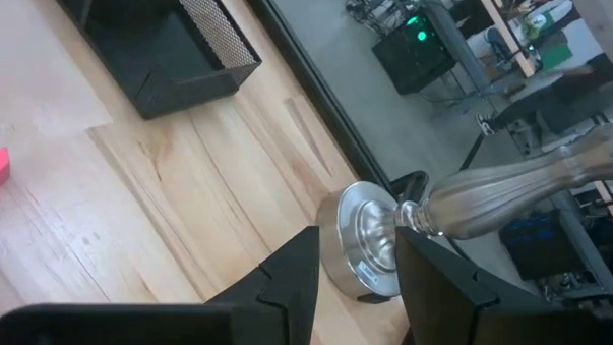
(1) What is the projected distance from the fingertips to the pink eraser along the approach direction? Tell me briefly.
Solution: Roughly 7.5 centimetres ahead of the tips.
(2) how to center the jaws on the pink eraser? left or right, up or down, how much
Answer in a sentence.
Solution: Jog 18.5 centimetres to the left and 1.0 centimetres up.
